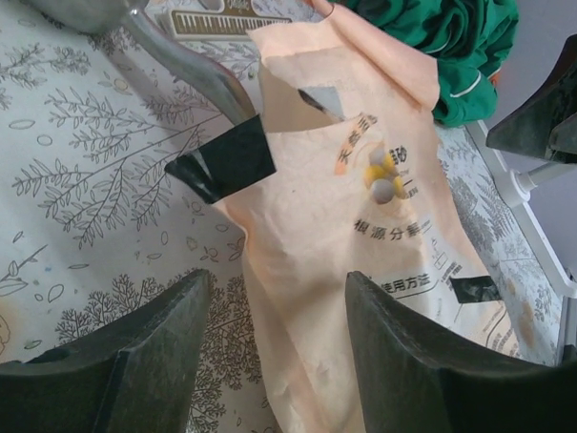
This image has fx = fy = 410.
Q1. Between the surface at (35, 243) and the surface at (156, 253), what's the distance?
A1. roughly 5.5 centimeters

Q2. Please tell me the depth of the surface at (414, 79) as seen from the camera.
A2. roughly 27.5 centimeters

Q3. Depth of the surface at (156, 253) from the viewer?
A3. roughly 20.8 centimeters

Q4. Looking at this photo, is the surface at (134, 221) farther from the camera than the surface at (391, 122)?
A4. no

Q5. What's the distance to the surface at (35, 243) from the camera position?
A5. roughly 17.2 centimeters

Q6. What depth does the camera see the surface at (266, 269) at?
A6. roughly 14.9 centimeters

